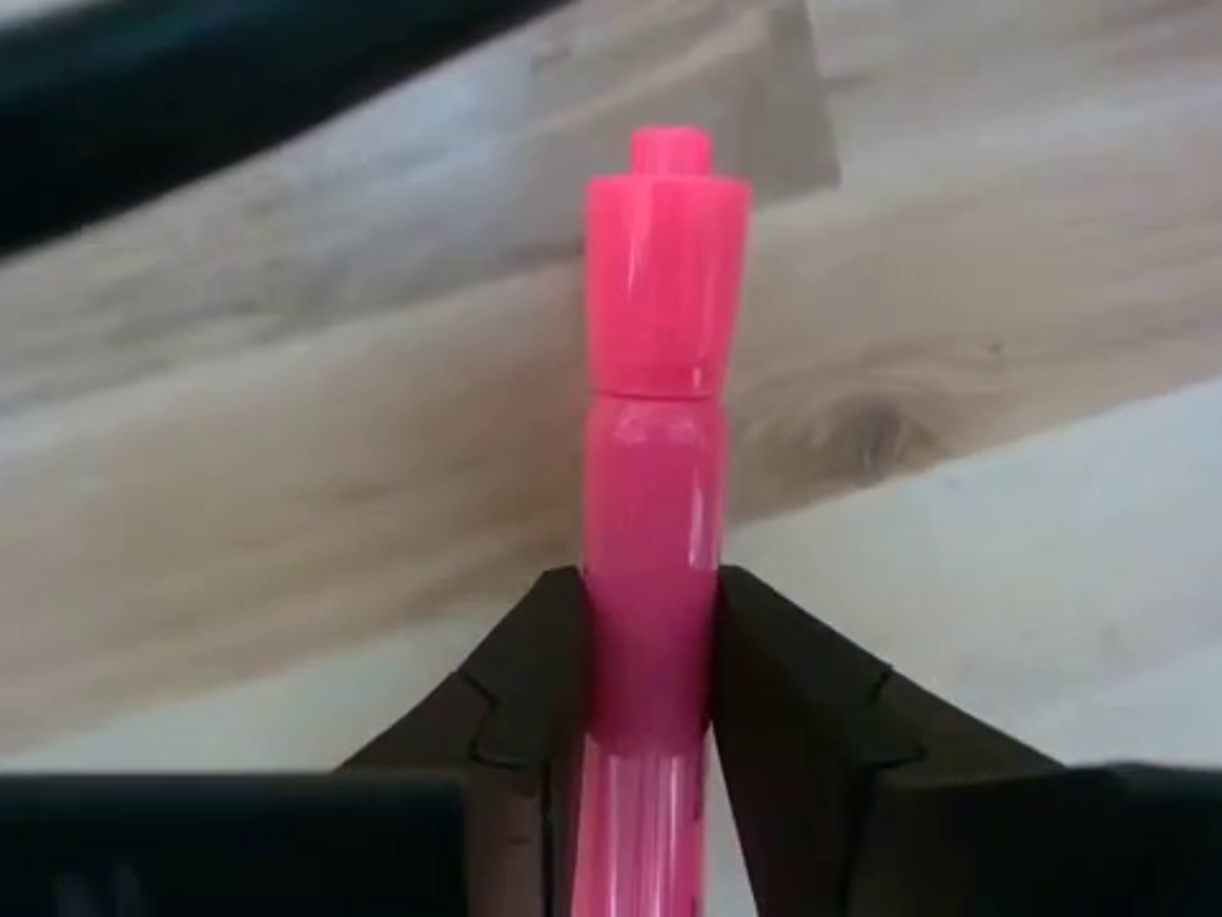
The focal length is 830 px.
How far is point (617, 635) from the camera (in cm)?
9.4
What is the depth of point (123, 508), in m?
0.11
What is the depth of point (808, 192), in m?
0.12
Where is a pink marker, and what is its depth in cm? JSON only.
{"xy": [650, 485], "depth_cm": 9.1}
